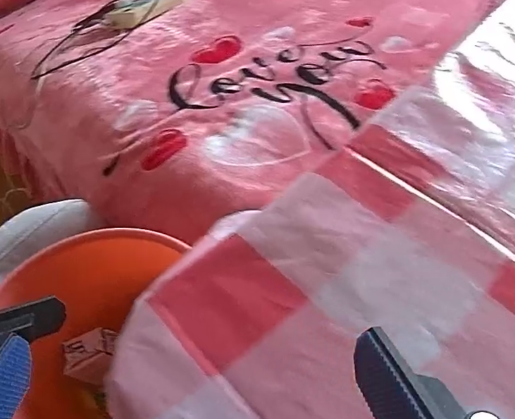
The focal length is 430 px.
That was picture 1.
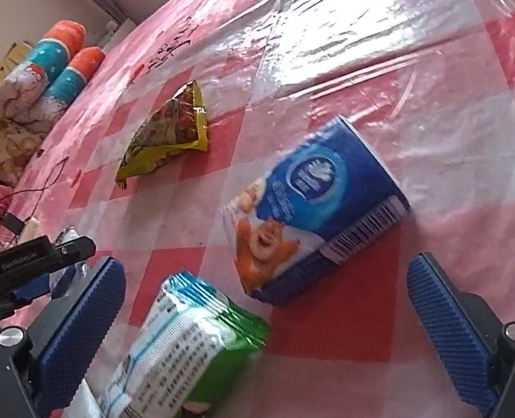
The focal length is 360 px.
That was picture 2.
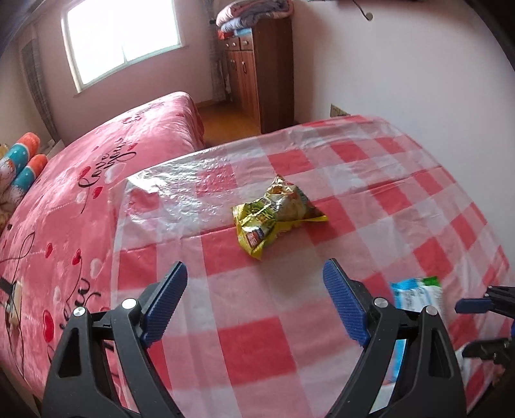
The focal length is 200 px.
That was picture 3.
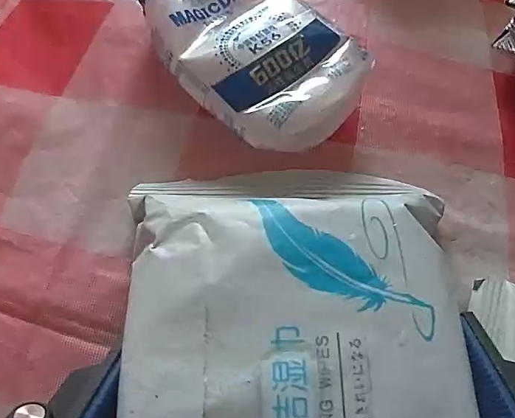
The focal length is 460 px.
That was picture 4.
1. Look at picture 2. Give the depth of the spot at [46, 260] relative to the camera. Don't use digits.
Twenty-two centimetres.
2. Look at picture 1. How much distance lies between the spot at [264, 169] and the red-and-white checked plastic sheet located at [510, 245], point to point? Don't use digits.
Twenty-three centimetres.
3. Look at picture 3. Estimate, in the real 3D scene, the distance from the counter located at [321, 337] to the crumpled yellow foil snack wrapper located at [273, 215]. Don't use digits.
Twelve centimetres.
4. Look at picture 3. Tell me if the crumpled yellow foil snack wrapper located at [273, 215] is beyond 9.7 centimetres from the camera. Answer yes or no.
Yes.
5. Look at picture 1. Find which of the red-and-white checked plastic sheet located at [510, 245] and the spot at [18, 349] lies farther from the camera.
The red-and-white checked plastic sheet located at [510, 245].
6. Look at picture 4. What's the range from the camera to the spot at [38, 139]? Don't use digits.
Fifteen centimetres.
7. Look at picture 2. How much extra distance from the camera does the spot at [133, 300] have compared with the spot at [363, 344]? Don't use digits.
Eleven centimetres.
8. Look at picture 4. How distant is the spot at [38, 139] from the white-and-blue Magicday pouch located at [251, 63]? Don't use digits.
Eight centimetres.
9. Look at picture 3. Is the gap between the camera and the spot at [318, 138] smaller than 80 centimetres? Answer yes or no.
Yes.
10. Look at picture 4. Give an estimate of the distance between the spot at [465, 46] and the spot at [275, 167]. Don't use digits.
Eleven centimetres.
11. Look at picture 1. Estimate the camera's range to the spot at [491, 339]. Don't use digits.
Sixteen centimetres.
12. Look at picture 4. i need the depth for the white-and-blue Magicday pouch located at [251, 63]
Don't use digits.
Fourteen centimetres.
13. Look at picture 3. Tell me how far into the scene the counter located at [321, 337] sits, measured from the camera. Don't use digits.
Fourteen centimetres.
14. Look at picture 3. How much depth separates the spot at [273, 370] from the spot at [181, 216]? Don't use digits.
Eleven centimetres.
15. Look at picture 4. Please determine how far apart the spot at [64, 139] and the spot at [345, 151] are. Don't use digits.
Ten centimetres.
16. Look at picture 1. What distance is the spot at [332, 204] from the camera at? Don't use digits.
Twenty-two centimetres.
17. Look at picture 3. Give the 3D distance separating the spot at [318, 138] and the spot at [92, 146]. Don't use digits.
One hundred fifteen centimetres.
